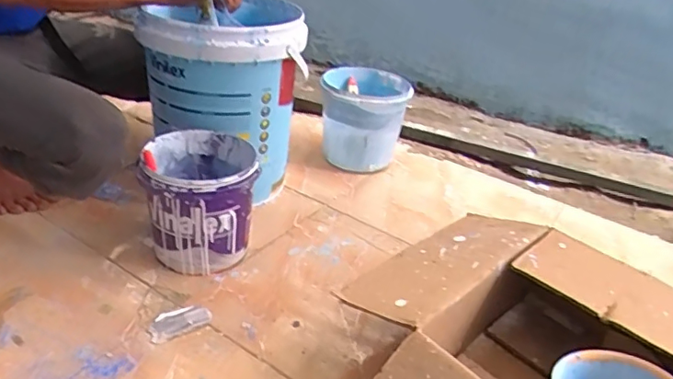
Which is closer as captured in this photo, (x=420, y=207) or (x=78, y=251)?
(x=78, y=251)

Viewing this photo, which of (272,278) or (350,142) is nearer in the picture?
(272,278)

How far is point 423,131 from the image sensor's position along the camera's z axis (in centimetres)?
149.1

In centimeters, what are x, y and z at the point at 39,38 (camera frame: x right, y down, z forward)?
(-57.3, -29.2, 104.4)

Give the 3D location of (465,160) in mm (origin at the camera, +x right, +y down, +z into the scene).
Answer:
(343, -77, 1432)

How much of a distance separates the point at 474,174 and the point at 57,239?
95.6 cm

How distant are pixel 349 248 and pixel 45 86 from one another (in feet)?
1.90

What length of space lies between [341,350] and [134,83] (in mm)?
851

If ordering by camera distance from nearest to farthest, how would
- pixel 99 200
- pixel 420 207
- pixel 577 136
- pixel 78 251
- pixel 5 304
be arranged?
pixel 5 304, pixel 78 251, pixel 99 200, pixel 420 207, pixel 577 136

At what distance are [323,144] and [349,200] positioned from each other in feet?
0.83

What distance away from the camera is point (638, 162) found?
1.50 m

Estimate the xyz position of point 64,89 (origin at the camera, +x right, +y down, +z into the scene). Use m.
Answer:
(-0.413, -0.152, 0.821)

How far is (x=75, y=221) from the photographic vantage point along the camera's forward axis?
3.360 ft

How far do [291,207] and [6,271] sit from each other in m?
0.55

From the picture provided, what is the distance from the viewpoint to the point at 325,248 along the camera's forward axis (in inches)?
40.56

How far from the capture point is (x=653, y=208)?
4.147 feet

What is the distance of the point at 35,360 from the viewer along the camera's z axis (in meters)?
0.73

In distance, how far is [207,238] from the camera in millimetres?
886

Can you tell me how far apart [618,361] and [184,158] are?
2.510 ft

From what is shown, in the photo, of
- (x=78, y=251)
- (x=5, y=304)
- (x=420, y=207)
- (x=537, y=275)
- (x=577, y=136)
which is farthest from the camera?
(x=577, y=136)

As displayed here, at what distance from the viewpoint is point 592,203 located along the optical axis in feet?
4.18

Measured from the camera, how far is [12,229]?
39.52 inches

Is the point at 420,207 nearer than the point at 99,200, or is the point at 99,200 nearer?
the point at 99,200
